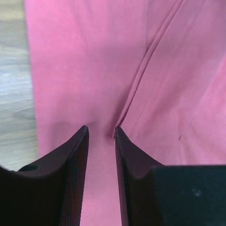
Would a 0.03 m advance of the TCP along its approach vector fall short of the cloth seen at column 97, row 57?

yes

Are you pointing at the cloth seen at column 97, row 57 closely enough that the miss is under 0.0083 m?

no

